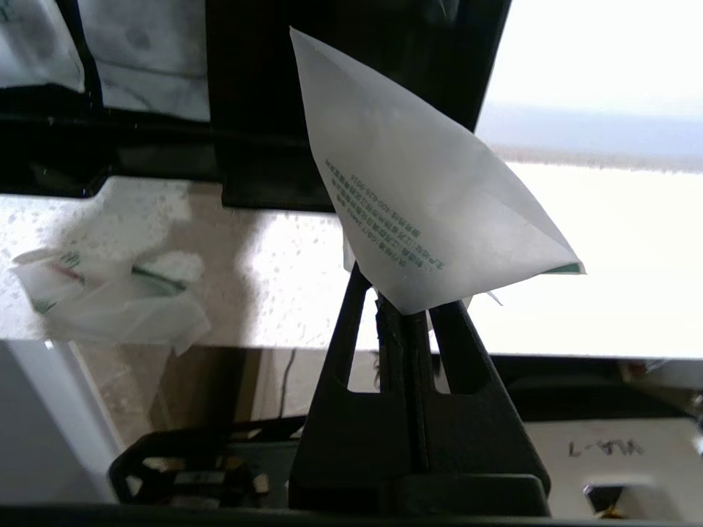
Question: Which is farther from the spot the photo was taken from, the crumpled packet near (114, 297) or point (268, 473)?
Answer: point (268, 473)

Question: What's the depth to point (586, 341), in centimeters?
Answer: 29.4 cm

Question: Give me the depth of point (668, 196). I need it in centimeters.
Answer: 24.3 cm

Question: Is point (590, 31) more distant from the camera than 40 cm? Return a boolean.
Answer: false

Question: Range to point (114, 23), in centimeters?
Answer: 16.2 cm

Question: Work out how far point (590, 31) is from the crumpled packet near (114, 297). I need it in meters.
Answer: 0.246 m

